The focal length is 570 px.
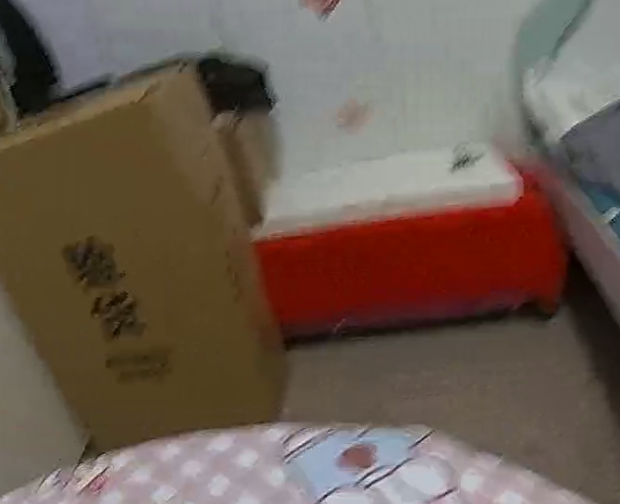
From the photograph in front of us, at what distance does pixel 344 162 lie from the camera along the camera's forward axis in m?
1.63

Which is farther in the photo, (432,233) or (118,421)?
(432,233)

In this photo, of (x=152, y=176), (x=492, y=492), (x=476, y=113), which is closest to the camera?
(x=492, y=492)

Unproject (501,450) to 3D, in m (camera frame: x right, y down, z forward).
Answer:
(0.423, 0.396, 1.123)

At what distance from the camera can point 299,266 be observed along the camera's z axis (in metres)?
1.38

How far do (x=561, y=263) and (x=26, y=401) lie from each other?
129.5 centimetres

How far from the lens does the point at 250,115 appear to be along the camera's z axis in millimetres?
1479

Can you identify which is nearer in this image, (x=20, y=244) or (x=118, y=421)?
(x=20, y=244)

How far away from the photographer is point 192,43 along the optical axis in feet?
4.87

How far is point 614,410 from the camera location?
3.760 feet

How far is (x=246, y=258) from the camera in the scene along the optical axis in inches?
48.49

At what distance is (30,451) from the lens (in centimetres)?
102.6

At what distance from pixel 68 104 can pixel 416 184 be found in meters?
0.83

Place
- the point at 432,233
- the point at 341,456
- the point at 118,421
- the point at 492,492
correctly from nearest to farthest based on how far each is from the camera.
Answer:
the point at 492,492, the point at 341,456, the point at 118,421, the point at 432,233

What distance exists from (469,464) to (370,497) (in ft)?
0.18

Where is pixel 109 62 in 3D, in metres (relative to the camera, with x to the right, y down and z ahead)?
(-0.530, -0.556, 1.487)

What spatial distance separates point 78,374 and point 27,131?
20.76 inches

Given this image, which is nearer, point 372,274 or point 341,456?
point 341,456

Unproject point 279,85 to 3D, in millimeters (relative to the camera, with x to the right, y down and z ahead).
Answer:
(-68, -461, 1537)

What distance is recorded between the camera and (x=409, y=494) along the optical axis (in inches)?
10.45

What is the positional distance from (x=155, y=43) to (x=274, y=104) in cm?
37.6

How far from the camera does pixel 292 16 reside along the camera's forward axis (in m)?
1.45

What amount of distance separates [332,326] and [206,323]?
0.47 m
